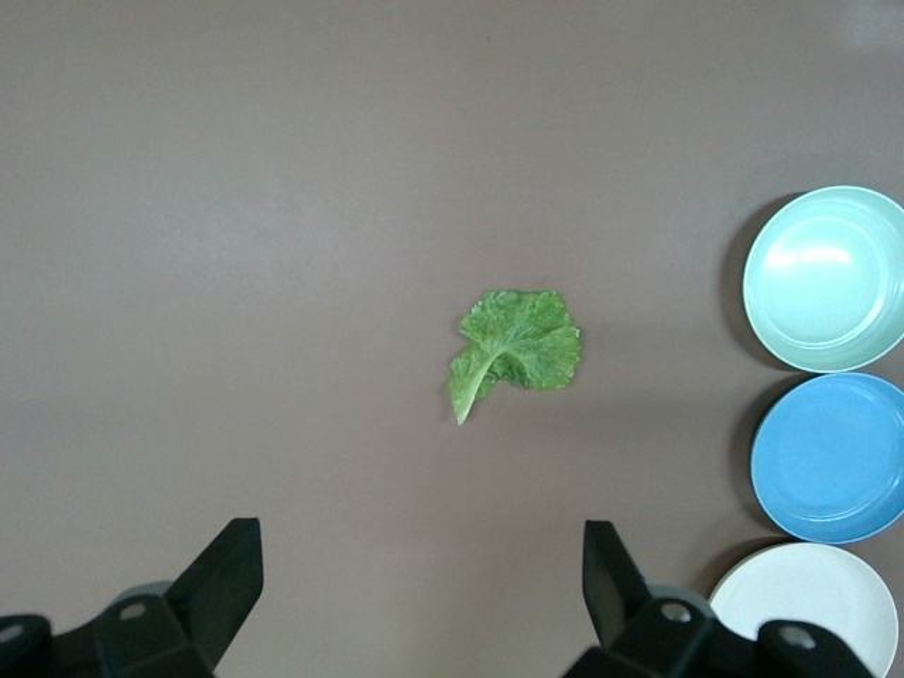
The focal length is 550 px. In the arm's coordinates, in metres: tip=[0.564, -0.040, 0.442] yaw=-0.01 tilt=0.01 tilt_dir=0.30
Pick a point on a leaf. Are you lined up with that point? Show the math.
Leaf: pixel (523, 332)
Spot straight below the gripper: (443, 366)
Error right in the image: about 0.088 m
Error up in the image: about 0.037 m
Image right, in the arm's axes = (cos(yaw), sin(yaw)) = (cos(-0.01), sin(-0.01)) = (1.000, -0.010)
Image up, in the arm's axes = (-sin(yaw), cos(yaw)) = (0.010, 1.000)
Move = error right * image right + error up * image up = 0.088 * (1.000, -0.010) + 0.037 * (0.010, 1.000) = (0.088, 0.036) m
Target = tip + move = (0.564, -0.040) + (0.088, 0.036) = (0.652, -0.004) m
Distance to move = sqrt(0.088^2 + 0.036^2) = 0.095 m
Lined up (within 0.02 m)? 0.095 >= 0.02, so no
